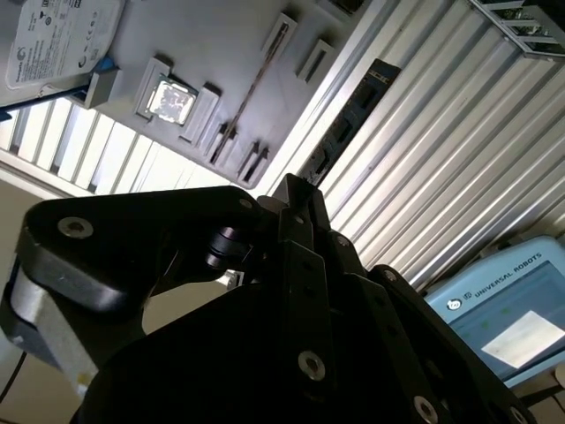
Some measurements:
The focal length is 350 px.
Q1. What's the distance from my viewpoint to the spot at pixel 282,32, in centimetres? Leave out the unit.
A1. 27.7

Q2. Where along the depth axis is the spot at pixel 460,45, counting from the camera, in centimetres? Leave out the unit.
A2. 30.2

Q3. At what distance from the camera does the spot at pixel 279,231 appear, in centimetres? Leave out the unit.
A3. 10.5

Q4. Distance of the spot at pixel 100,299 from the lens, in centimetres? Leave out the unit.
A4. 6.6

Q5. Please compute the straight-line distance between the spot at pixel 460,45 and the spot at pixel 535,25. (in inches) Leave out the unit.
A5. 2.5

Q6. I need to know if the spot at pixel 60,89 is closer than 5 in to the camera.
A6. No

